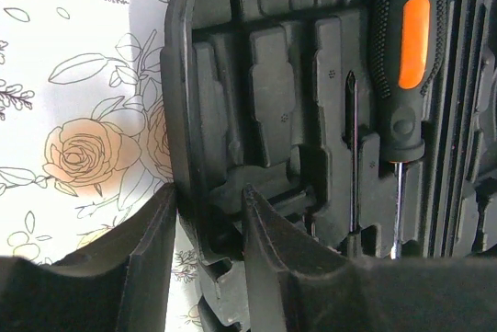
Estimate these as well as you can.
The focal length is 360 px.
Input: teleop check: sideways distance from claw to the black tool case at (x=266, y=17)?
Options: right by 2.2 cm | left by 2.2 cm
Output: right by 2.2 cm
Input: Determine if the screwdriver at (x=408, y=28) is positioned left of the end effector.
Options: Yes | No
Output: No
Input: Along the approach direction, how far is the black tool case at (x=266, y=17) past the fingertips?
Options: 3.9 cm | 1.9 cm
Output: 3.9 cm
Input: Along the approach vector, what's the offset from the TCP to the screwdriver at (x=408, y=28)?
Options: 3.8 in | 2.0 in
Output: 2.0 in
